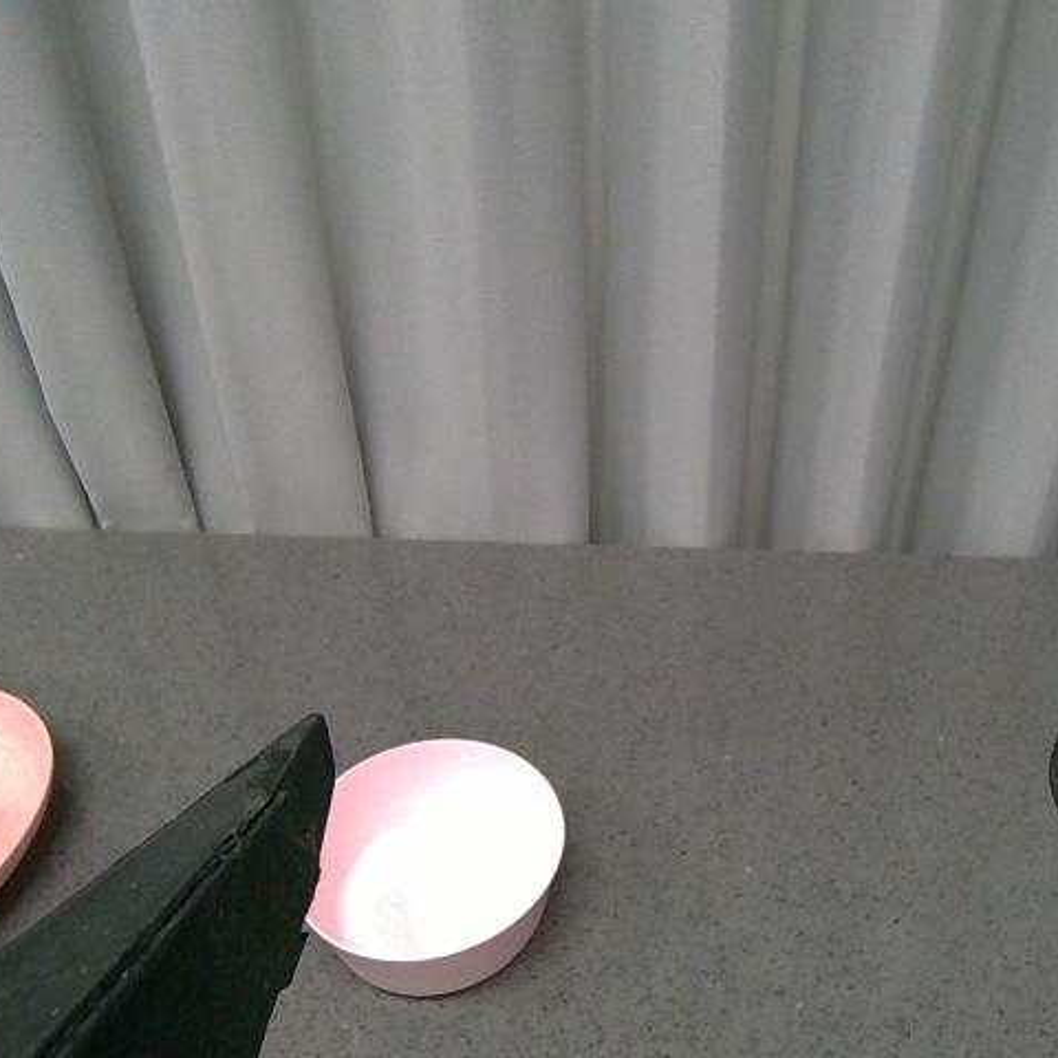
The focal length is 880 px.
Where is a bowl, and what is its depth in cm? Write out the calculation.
Location: (437, 862)
Endpoints: (407, 995), (468, 740)
Size in pixels = sqrt((468 - 407)**2 + (995 - 740)**2) = 262 px
Physical size ~ 12.3 cm
Distance = focal length * physical size / size in pixels = 880 * 12.3 / 262 = 41.3 cm
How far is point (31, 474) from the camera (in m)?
0.696
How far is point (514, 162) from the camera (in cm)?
55.3
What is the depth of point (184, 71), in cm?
52.0
